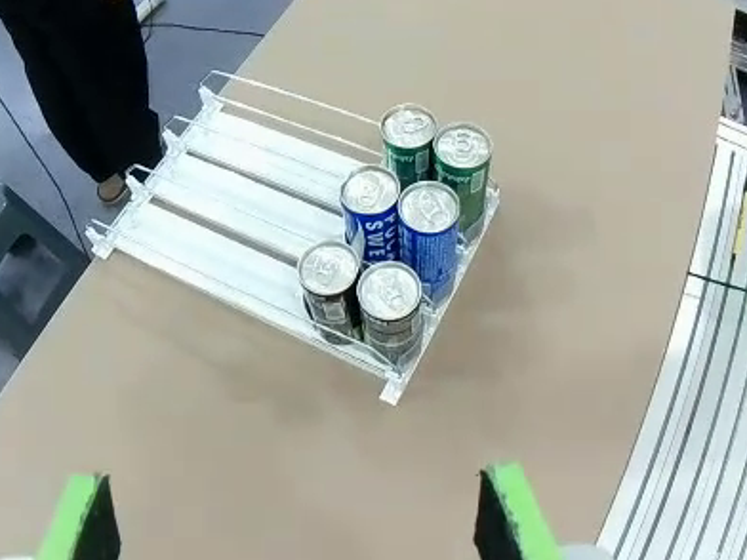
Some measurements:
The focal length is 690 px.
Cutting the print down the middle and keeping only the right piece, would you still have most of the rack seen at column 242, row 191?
no
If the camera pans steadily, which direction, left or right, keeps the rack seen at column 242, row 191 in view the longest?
left
